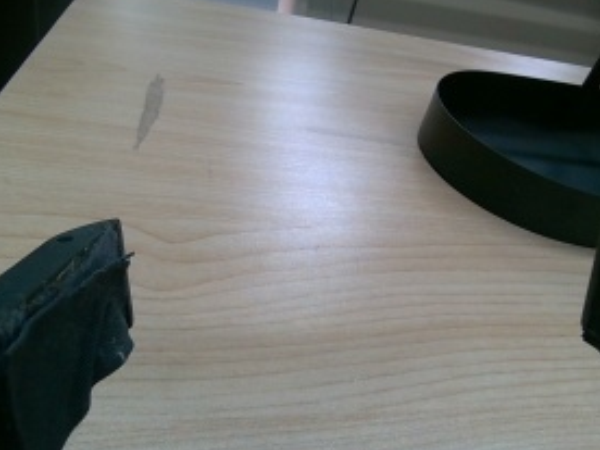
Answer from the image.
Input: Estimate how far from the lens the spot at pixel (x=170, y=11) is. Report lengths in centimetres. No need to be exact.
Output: 40 cm
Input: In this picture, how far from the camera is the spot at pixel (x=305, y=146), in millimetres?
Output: 269 mm
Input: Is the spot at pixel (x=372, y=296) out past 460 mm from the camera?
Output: nope
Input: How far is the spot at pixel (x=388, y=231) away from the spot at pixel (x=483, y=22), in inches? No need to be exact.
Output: 65 in
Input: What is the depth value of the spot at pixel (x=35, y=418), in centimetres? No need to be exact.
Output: 6 cm
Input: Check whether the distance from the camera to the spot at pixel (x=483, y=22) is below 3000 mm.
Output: yep
